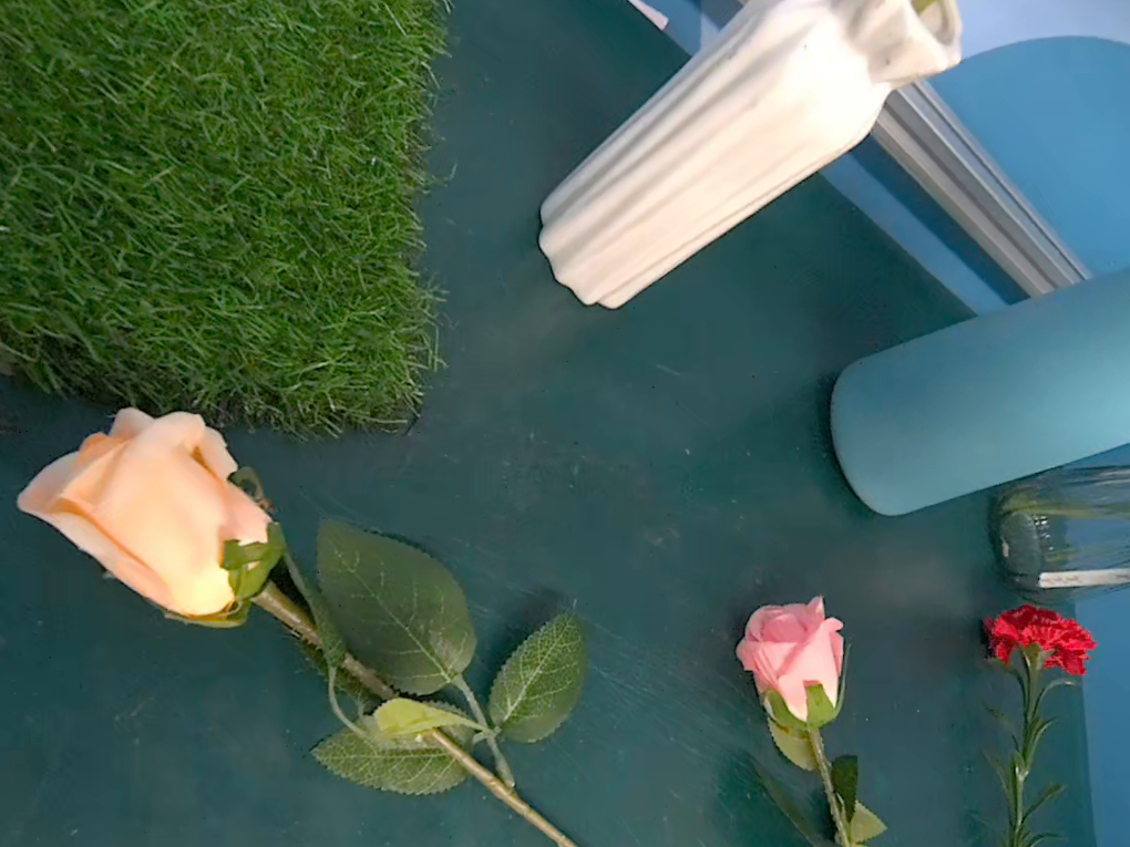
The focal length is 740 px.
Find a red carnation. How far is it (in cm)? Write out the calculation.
Location: (1033, 627)
Edges: (986, 626), (1092, 649)
Size in pixels = √((1092 - 986)² + (649 - 626)²) = 108 px
Actual size ≈ 7.4 cm
Distance from the camera = focal length · actual size / size in pixels = 740 · 7.4 / 108 = 50.7 cm
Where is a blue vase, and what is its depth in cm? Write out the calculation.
Location: (1077, 373)
Edges: (1032, 298), (1086, 456)
Size in pixels = √((1086 - 1032)² + (456 - 298)²) = 167 px
Actual size ≈ 8.2 cm
Distance from the camera = focal length · actual size / size in pixels = 740 · 8.2 / 167 = 36.3 cm
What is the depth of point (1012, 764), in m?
0.508
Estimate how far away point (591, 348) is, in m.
0.346
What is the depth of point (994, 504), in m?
0.589
